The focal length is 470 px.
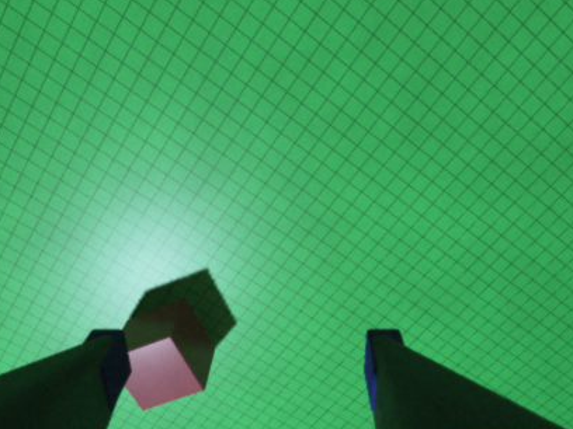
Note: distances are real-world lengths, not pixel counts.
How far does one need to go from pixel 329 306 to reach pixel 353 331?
0.99 inches

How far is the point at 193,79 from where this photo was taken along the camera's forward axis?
0.25 metres

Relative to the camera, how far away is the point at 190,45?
24.4cm

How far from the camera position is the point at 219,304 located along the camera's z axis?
0.966 feet

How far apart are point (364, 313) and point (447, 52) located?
156mm

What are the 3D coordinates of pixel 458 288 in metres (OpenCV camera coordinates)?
(0.107, 0.047, 0.288)

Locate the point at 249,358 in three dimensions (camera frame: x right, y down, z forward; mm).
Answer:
(-25, 97, 308)

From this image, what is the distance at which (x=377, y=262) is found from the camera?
0.28m

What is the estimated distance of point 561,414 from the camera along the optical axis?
12.68 inches

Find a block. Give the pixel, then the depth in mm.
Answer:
(167, 355), 258 mm

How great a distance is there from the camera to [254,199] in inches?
10.64

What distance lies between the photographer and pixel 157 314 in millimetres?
286

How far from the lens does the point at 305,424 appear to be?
0.33 m

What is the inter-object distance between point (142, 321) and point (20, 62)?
153mm
